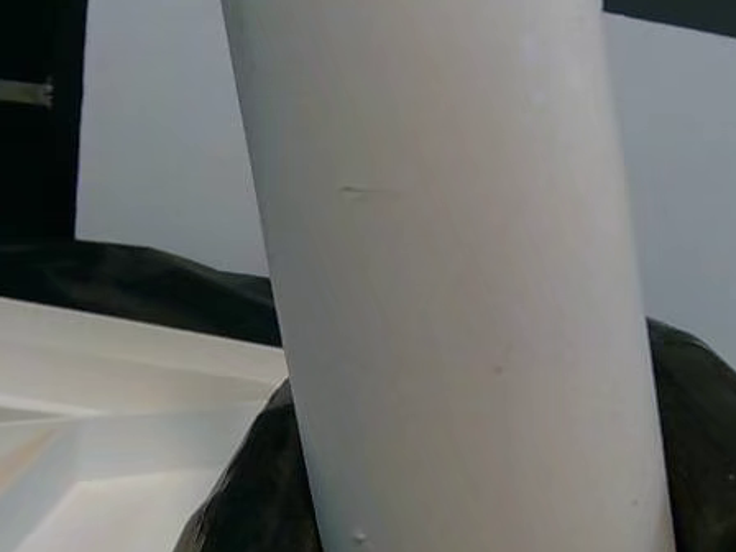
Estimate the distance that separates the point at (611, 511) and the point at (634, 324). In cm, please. I'd say 1.7 cm.
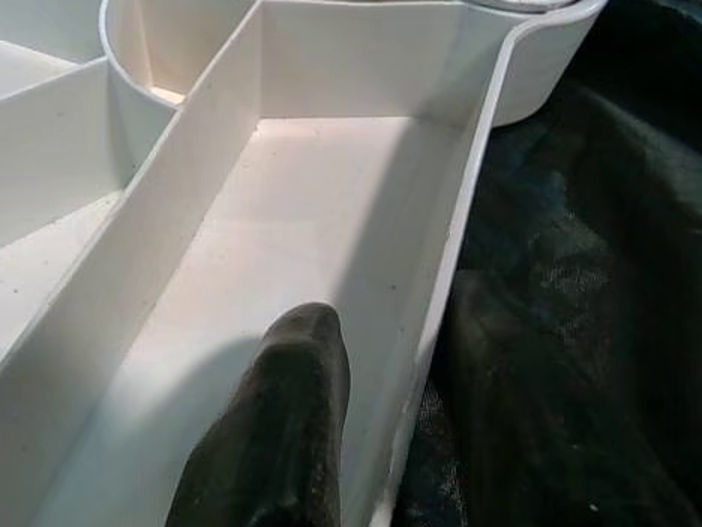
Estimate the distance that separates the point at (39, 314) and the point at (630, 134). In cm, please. I'd say 15.9 cm.
